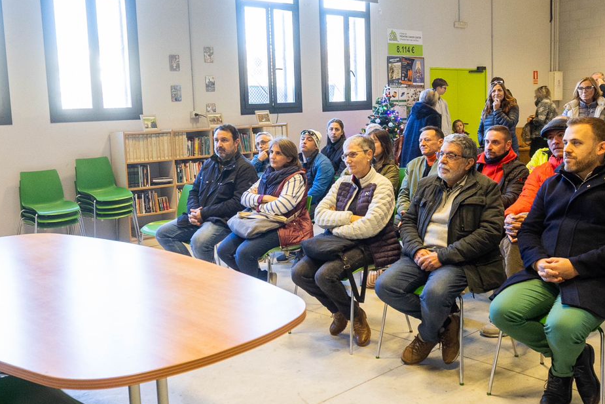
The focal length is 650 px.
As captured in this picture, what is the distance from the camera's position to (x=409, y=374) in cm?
344

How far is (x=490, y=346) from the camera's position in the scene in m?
3.82

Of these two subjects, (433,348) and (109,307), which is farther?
(433,348)

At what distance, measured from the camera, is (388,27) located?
9.55 m

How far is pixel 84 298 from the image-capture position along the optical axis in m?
2.30

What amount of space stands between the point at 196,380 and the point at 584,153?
2.16 metres

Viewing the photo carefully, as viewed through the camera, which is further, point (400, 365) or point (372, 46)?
point (372, 46)

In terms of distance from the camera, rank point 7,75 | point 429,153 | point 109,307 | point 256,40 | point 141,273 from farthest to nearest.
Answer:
point 256,40 → point 7,75 → point 429,153 → point 141,273 → point 109,307

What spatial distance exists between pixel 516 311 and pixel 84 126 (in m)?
5.01

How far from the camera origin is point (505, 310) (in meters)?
2.94

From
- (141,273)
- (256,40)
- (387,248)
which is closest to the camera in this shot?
(141,273)

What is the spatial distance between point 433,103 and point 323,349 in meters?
4.12

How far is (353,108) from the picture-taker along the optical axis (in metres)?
9.38

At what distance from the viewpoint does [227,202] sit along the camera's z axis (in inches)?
186

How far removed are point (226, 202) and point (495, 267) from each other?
2.06m

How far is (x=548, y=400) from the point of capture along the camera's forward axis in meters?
2.98

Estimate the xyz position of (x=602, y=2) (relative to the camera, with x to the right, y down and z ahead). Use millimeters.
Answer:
(5185, -3467, 11804)

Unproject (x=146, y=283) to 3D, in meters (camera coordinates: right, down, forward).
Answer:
(-0.61, 0.32, 2.48)

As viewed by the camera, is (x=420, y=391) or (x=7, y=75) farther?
(x=7, y=75)

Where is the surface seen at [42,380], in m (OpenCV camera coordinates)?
(-0.66, 0.45, 1.59)

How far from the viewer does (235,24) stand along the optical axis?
7719 mm

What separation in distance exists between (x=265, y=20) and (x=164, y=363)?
703 cm

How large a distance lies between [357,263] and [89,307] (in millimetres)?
1884
